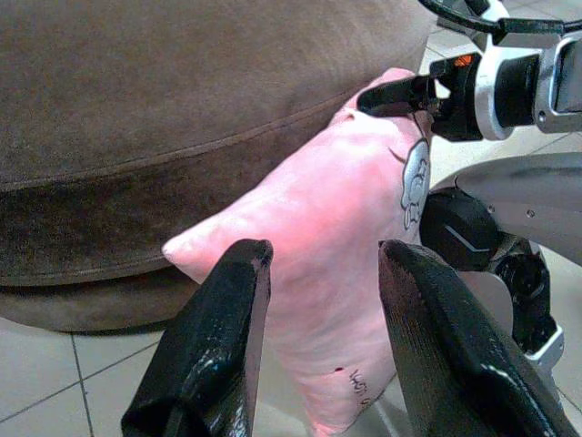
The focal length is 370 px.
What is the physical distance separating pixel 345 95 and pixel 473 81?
0.12 metres

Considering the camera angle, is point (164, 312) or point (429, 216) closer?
point (429, 216)

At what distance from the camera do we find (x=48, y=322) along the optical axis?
52.8 centimetres

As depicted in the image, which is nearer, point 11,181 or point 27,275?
point 11,181

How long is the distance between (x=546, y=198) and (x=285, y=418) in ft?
1.34

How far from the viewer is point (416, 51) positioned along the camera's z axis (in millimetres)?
408

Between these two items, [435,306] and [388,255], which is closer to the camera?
[435,306]

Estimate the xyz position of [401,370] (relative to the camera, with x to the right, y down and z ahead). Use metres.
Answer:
(0.026, 0.035, 0.089)

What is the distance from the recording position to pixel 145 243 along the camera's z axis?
36.0 cm

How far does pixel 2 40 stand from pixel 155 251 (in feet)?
0.70

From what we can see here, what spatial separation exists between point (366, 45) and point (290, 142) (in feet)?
0.41

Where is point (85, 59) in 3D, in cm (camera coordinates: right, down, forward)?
(-16.5, -13.0, 28.9)

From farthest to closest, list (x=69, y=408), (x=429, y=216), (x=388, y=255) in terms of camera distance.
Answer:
(x=69, y=408), (x=429, y=216), (x=388, y=255)

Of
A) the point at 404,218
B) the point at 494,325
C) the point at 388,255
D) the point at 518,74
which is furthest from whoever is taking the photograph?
the point at 404,218

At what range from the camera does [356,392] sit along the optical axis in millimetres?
411

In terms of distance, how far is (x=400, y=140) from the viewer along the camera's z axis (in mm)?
292

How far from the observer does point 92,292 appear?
0.43m

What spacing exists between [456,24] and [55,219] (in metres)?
0.33

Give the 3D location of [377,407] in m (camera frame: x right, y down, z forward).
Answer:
(0.113, 0.249, 0.502)

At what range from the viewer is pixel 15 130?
0.878 ft

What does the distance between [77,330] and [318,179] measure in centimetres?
47.7

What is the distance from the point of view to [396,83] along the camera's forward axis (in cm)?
30.1

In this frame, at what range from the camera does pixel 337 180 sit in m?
0.27
